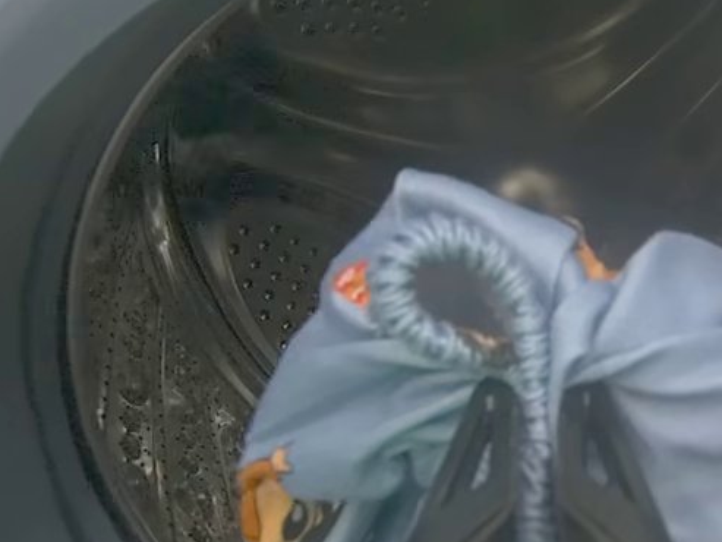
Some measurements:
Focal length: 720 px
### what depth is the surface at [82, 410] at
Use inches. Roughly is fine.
10 in

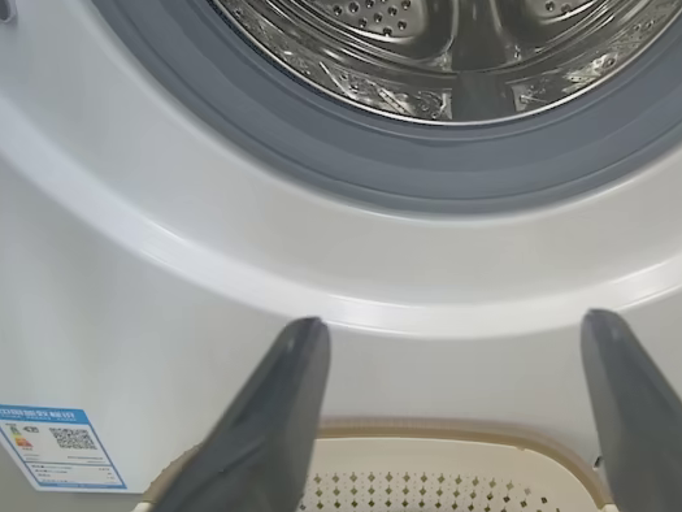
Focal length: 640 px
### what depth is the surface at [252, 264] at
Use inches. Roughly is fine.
14 in

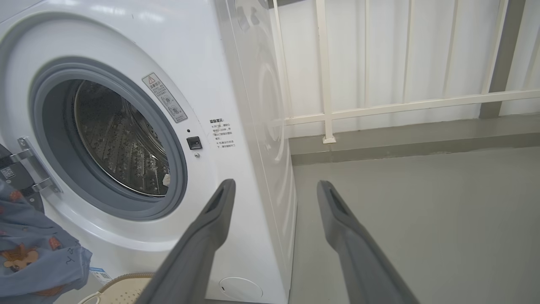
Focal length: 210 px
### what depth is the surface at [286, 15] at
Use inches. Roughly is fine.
35 in

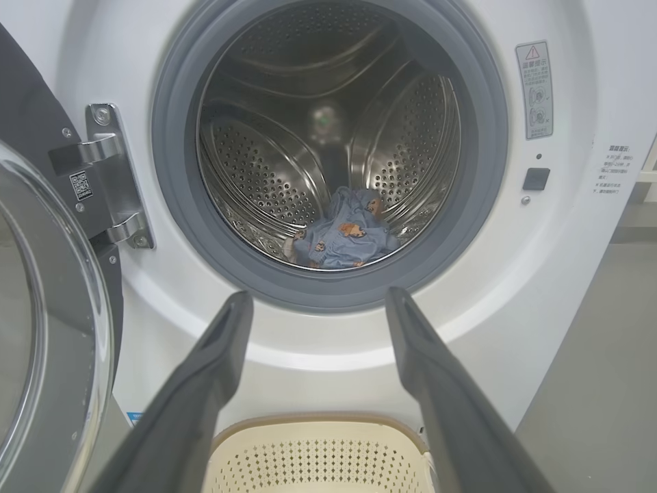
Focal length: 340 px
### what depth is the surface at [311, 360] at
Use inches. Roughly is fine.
17 in

